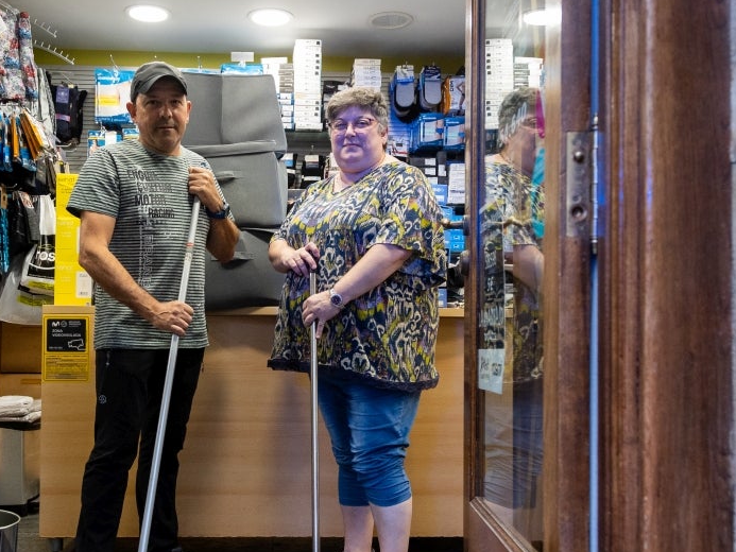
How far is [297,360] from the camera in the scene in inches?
97.7

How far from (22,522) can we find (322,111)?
2911 millimetres

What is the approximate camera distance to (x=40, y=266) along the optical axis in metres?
4.24

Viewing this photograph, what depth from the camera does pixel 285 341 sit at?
8.25 feet

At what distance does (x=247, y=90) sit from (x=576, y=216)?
226 centimetres

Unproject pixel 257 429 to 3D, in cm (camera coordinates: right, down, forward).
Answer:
(-40, 55, 289)

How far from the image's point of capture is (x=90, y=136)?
471 centimetres

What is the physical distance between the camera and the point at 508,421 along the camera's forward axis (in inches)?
64.1

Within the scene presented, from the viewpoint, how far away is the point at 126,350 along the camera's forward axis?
236cm

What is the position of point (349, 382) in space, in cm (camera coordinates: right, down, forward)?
(-5, 31, 236)

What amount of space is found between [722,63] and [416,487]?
7.21 feet

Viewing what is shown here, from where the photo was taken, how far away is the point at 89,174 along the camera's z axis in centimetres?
234

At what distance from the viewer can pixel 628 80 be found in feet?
3.45

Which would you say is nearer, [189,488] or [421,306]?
[421,306]

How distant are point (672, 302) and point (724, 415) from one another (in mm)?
150

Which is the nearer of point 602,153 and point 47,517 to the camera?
point 602,153

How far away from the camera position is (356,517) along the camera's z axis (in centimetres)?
250

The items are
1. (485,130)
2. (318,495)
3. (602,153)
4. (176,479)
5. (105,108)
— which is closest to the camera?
(602,153)

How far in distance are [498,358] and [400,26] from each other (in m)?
3.92

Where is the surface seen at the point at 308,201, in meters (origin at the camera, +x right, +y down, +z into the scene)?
(-0.19, -0.24, 2.61)

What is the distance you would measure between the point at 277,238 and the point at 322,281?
27 centimetres

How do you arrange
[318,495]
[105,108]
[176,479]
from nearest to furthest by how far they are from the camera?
[318,495] → [176,479] → [105,108]

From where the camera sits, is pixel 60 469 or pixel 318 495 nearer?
pixel 318 495
